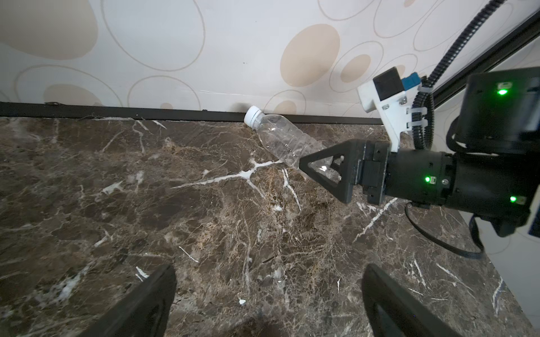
### Where does the white cap at (254, 113) sit relative to the end effector, in its frame, along all three axes?
[A] left by 0.8 inches / up by 0.9 inches / forward by 10.3 inches [B] left by 0.8 inches / down by 0.9 inches / forward by 10.3 inches
A

